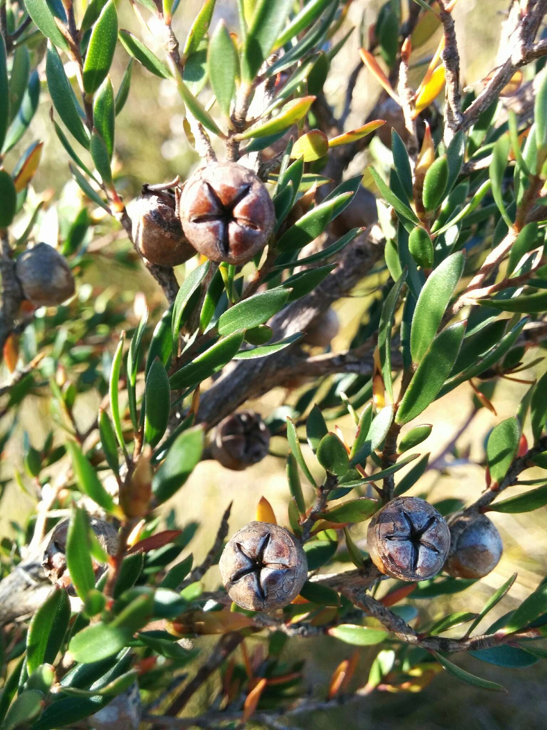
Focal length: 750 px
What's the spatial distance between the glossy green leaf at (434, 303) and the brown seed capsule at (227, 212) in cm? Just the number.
2.1

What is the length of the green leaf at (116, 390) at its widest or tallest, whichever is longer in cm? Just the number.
1.2

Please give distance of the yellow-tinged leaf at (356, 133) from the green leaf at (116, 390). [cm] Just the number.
3.5

